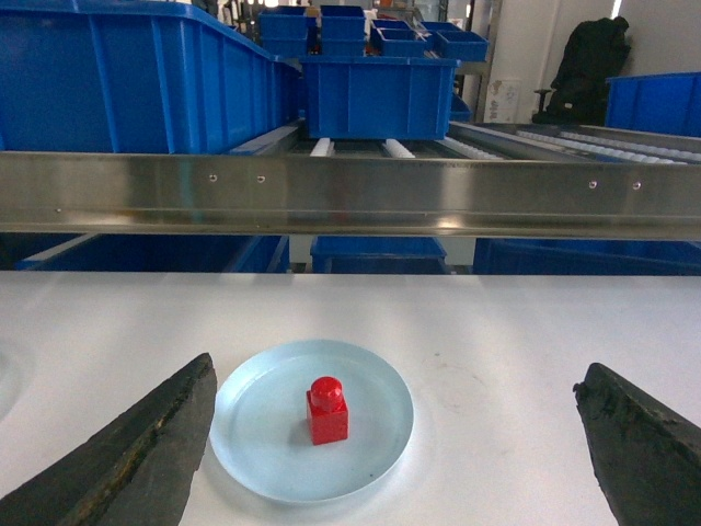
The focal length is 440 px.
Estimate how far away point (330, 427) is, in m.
0.366
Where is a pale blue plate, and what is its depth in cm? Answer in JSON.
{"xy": [261, 443], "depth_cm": 37.7}
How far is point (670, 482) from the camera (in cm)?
7.4
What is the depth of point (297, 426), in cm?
39.3
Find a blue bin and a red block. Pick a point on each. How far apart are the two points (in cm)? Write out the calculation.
Blue bin: pixel (368, 98), depth ≈ 95.1 cm
Red block: pixel (326, 410), depth ≈ 35.7 cm
Difference in the image plane ≈ 49.3 cm
Depth difference = 95.1 − 35.7 = 59.4 cm
Total distance = √(difference in the image plane² + depth difference²) = √(49.3² + 59.4²) = 77.2 cm
